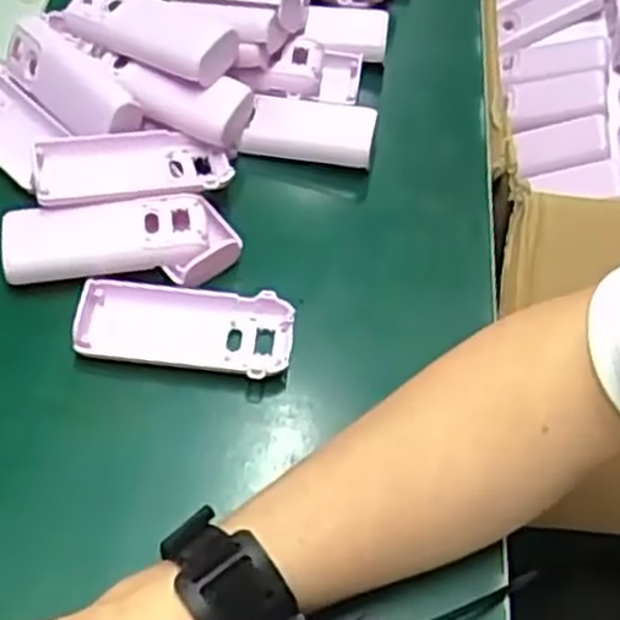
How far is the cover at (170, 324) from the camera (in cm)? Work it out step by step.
Opposite edges: (73, 321), (293, 338)
True size: about 11.5 cm
Size in pixels = sqrt((293 - 73)^2 + (338 - 321)^2) = 221 px
Focal length: about 860 px
Distance = focal length * true size / size in pixels = 860 * 11.5 / 221 = 44.8 cm
